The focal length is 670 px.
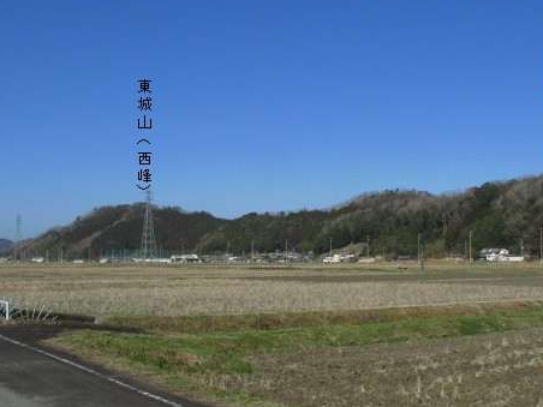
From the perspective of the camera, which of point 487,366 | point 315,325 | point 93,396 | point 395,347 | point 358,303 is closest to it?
point 93,396

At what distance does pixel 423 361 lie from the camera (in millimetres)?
15250

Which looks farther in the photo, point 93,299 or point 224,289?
point 224,289

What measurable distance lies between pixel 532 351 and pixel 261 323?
9.86 metres

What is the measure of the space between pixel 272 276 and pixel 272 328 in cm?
4235

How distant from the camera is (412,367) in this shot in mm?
14371

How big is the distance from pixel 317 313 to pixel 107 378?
47.9 feet

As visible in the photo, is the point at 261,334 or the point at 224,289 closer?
the point at 261,334

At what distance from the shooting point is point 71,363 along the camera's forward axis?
44.4 feet

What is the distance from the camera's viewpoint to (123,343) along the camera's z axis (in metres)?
16.3

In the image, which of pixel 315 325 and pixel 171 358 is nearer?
pixel 171 358

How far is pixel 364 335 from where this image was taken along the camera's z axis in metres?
21.5

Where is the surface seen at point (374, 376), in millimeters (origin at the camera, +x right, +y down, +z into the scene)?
(2043, 3449, 13297)

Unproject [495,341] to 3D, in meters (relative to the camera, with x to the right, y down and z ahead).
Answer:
(6.50, 4.02, 19.49)

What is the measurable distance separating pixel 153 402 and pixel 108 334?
360 inches

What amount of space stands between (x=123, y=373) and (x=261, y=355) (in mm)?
5621

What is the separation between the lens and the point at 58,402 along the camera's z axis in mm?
9677

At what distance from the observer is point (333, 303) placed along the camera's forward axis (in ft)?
98.0

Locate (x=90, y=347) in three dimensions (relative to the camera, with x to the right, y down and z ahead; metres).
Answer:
(-4.32, 3.45, 15.87)

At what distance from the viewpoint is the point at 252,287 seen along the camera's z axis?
43846 millimetres

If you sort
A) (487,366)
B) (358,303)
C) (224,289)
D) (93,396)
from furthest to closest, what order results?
1. (224,289)
2. (358,303)
3. (487,366)
4. (93,396)

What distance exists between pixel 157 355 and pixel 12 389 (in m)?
4.62

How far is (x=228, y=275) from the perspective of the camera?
231 ft
